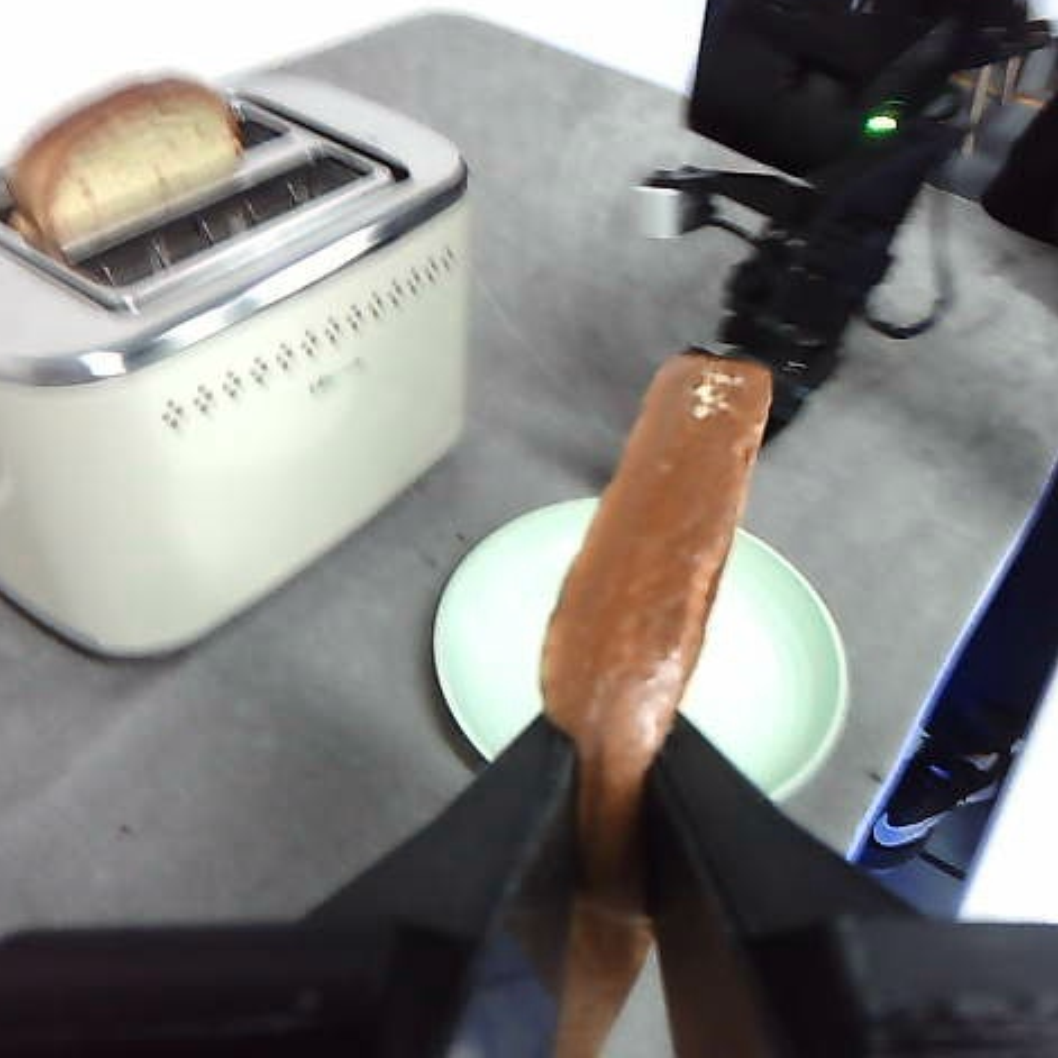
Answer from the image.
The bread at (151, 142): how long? 9.7 cm
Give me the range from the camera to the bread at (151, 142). 41.5 cm
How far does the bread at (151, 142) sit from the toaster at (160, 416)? 12.0 cm
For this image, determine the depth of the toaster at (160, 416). 38.2 cm
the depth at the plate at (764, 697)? 50.1 cm
